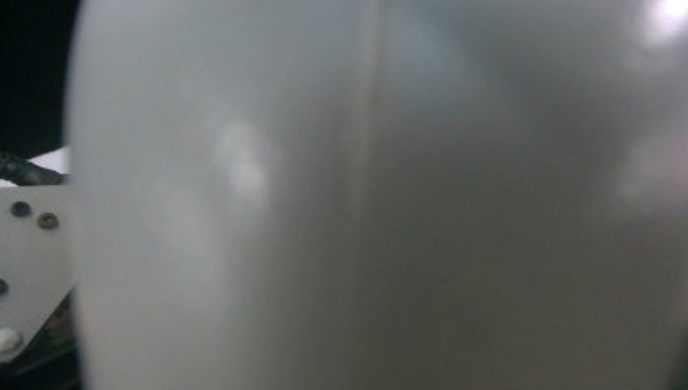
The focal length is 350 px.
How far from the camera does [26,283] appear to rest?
0.10 meters
